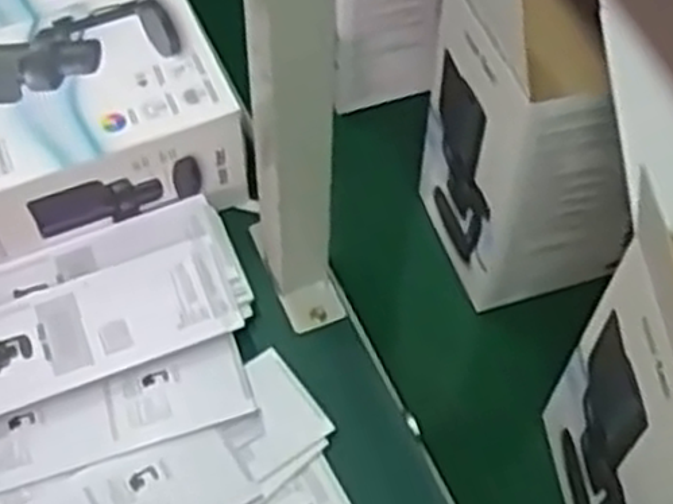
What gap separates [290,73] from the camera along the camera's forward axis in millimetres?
604

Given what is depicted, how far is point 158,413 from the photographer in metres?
0.664

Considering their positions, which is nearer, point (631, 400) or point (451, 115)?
point (631, 400)

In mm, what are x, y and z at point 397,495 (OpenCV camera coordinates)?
(38, 154, 647)

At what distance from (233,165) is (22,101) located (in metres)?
0.160

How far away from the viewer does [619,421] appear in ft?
1.737

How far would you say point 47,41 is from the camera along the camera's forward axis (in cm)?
71.1

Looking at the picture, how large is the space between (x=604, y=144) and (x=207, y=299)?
290mm

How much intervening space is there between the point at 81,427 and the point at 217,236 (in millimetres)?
167

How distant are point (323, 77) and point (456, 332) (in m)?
0.440

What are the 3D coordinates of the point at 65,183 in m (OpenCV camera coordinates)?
(-0.184, -0.046, 0.656)

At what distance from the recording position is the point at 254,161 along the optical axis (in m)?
0.738

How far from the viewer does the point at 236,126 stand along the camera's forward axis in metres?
0.696

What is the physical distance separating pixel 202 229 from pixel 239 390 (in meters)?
0.128

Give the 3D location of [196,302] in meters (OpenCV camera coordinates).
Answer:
(-0.099, 0.035, 0.694)

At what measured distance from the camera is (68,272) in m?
0.701

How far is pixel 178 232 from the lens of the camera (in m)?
0.720

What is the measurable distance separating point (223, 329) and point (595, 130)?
11.21 inches

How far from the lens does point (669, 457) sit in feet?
1.578
